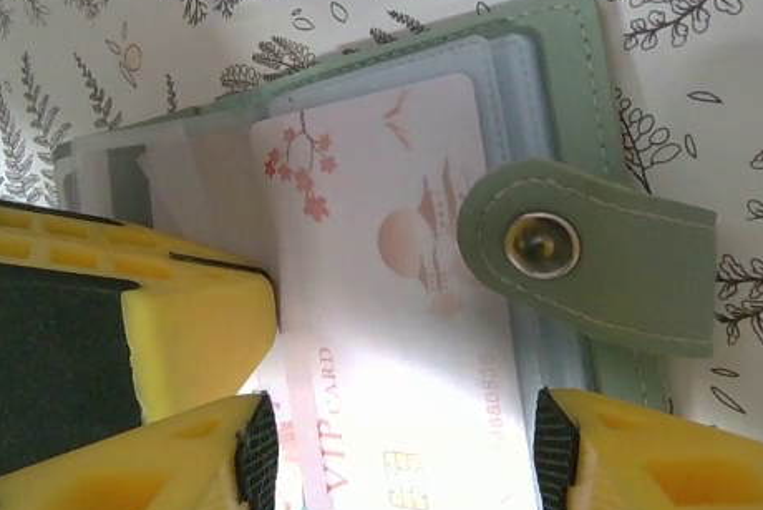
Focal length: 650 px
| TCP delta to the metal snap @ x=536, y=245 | right by 2.1 centimeters, up by 1.6 centimeters, forward by 2.2 centimeters |
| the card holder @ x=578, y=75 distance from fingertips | 6.4 centimeters |
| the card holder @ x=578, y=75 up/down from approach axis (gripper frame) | up by 3.9 centimeters |
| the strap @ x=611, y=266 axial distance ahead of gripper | 1.8 centimeters |
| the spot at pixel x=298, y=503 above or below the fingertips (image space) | below |
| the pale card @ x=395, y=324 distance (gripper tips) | 3.8 centimeters |
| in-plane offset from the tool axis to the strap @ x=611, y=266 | right by 3.3 centimeters, up by 1.4 centimeters |
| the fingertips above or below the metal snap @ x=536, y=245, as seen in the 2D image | below |
